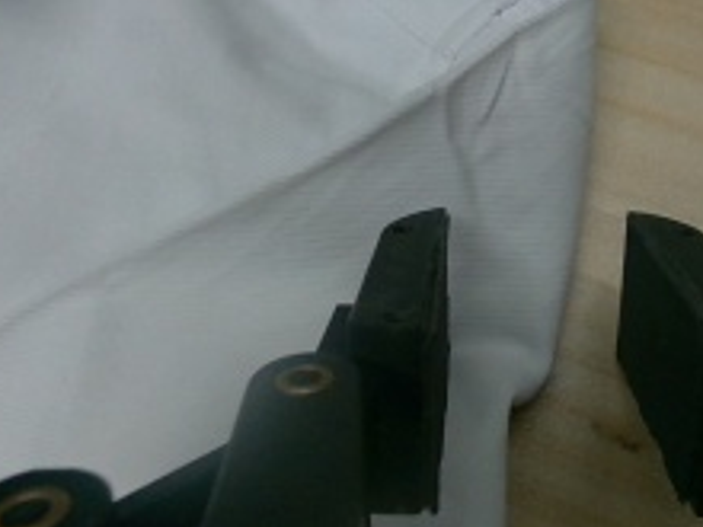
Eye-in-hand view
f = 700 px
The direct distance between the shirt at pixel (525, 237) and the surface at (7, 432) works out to 7.8cm.
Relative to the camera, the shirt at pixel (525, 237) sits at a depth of 9.9cm.
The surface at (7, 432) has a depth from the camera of 10.7cm.
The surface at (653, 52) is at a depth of 12.5cm.
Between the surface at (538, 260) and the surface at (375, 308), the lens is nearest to the surface at (375, 308).
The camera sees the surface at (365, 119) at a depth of 11.3cm.
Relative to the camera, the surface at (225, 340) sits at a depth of 10.5cm.
